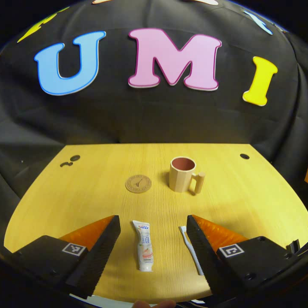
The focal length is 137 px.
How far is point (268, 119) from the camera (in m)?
0.581
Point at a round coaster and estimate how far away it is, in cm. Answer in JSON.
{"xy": [138, 183], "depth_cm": 44.8}
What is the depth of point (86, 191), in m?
0.408
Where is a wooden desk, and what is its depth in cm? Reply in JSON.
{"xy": [258, 201], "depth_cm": 34.9}
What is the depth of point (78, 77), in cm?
38.2
